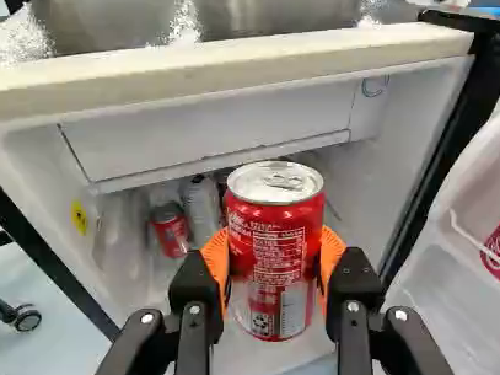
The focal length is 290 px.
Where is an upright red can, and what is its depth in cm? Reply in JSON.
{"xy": [272, 204], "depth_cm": 14.4}
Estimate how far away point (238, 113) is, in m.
0.319
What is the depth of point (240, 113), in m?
0.320
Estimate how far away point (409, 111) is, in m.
0.364
